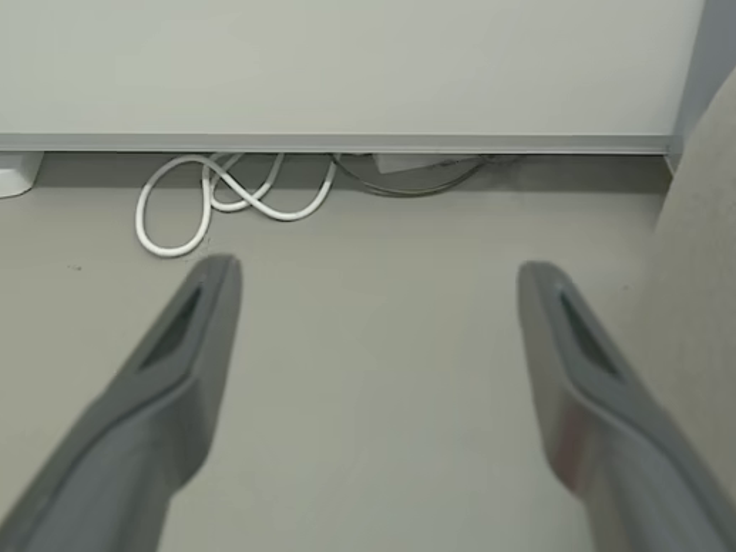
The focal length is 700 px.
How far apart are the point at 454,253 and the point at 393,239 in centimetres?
6.0

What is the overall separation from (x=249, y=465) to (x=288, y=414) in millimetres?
49

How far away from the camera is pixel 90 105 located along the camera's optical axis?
0.66 meters

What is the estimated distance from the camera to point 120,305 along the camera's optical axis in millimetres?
624

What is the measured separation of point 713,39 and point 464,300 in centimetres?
29.5

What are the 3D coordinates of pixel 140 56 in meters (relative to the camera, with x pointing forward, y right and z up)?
(0.620, -0.204, 0.196)

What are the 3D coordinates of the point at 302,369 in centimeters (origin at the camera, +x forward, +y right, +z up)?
(56.1, -5.3, -7.4)

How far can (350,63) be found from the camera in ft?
1.97

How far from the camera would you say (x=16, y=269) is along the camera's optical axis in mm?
667

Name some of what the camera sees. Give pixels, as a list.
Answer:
- coiled white cable (227, 198)

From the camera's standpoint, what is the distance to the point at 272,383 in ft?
1.81

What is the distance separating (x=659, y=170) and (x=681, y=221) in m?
0.42

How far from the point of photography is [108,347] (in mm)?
589

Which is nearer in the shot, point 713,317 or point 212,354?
point 212,354

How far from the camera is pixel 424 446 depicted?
19.83 inches

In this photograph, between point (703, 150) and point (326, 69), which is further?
point (326, 69)

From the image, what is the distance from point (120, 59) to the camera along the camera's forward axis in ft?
2.05

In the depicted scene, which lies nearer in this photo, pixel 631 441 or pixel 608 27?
pixel 631 441
